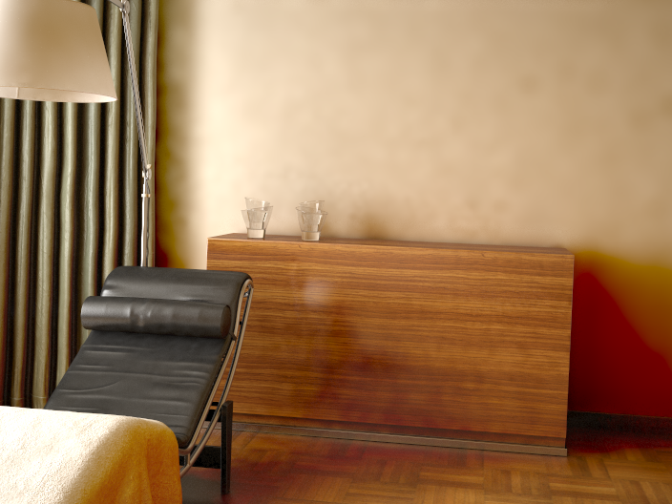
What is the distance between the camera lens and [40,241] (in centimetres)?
400

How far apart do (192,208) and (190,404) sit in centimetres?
164

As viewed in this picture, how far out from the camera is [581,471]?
11.7 feet

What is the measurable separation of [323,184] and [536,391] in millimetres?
1464

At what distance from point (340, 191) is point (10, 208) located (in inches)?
61.3

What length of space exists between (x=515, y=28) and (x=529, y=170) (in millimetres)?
701

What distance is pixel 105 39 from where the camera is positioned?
13.3 ft

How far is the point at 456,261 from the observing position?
3.76m

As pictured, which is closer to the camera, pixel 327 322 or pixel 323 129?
pixel 327 322

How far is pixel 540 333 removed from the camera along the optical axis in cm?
372

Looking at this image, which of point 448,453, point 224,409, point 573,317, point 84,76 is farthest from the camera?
point 573,317

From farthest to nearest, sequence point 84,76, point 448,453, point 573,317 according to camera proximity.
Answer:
1. point 573,317
2. point 448,453
3. point 84,76

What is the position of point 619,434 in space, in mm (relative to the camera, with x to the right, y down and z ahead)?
(1379, 889, 4106)

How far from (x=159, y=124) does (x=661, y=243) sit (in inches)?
102

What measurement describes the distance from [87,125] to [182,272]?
3.49 ft

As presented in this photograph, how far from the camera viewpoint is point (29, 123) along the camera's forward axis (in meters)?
3.89

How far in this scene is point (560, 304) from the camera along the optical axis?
370 centimetres

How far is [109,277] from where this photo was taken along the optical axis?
11.3 feet

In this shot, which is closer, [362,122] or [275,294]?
[275,294]

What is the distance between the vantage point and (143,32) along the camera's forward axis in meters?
4.17

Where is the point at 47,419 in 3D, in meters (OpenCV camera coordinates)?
(-0.78, 0.45, 2.34)

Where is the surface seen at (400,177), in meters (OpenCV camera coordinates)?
(0.32, -0.38, 4.22)

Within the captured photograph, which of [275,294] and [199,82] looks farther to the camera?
[199,82]
